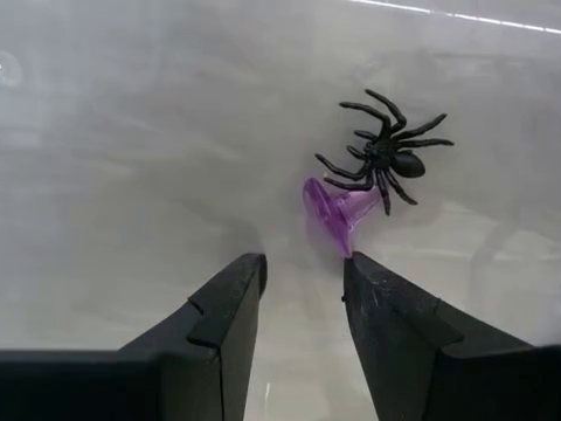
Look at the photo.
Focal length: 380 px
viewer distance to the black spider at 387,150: 4in
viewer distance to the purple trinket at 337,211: 4in
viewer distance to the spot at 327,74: 3in
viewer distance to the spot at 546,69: 4in
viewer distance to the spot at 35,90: 3in
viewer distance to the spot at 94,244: 4in
